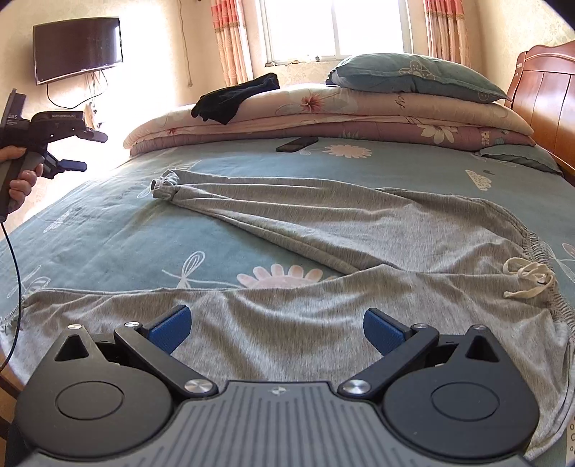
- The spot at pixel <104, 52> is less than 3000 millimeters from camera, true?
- Yep
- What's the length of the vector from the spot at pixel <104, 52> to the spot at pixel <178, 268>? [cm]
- 188.8 centimeters
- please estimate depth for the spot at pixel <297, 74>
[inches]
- 84.9 inches
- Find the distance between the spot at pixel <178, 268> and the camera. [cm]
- 36.6 centimeters
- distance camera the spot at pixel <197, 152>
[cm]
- 96.0 centimeters
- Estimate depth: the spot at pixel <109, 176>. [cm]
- 93.8 centimeters
